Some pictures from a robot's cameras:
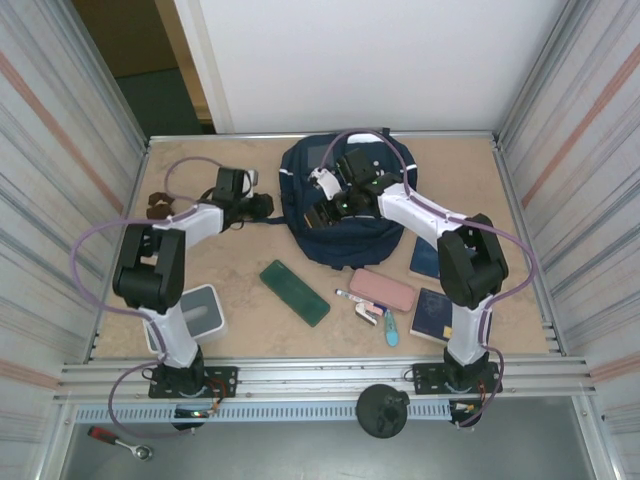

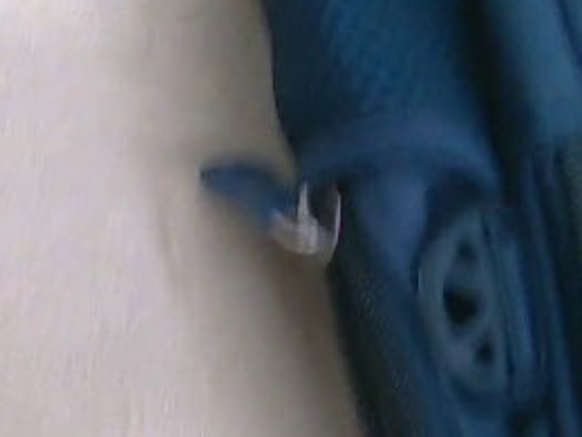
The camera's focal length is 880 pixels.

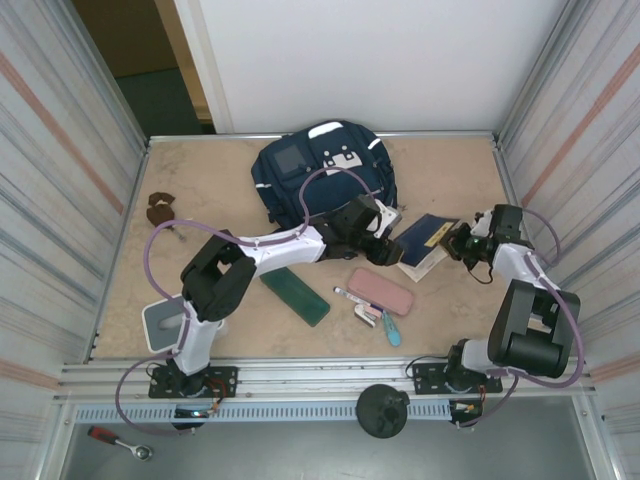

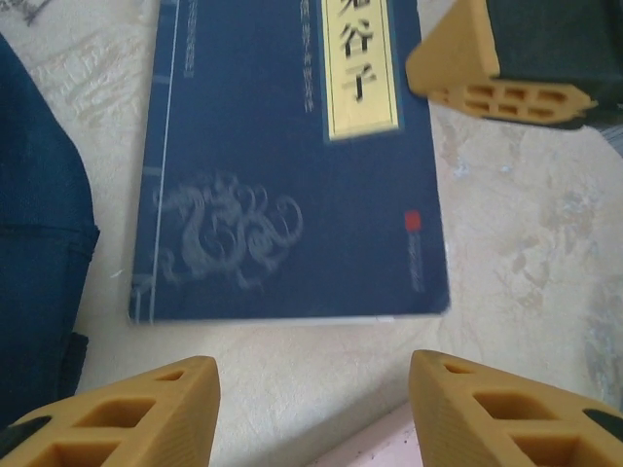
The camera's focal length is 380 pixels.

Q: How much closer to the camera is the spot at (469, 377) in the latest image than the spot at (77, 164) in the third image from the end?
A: 87 mm.
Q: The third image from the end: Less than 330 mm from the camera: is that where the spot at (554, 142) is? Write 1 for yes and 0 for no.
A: 1
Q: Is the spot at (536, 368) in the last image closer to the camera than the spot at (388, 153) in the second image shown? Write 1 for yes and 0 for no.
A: 0
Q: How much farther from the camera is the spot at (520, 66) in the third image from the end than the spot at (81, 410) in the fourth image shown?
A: 78 mm.
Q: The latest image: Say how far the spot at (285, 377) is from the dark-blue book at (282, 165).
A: Around 98 mm.
